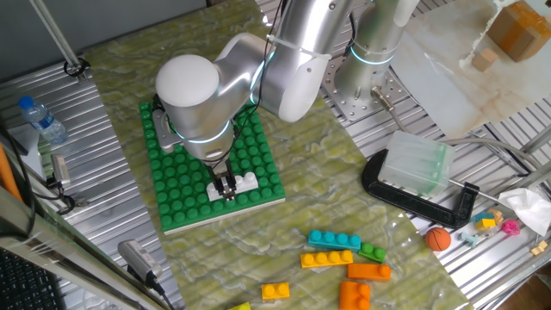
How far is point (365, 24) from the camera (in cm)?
100.0
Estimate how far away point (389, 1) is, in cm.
89.5
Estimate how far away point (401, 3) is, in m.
0.882
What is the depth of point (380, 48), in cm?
102.8
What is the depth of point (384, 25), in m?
0.964
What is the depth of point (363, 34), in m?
1.018
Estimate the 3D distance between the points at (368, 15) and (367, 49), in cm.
9.2
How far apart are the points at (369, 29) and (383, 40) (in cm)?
4.4
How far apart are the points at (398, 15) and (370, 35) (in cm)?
9.6
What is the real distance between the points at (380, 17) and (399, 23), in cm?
4.6
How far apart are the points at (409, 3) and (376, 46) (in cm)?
15.7
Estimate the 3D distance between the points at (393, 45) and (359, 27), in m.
0.100
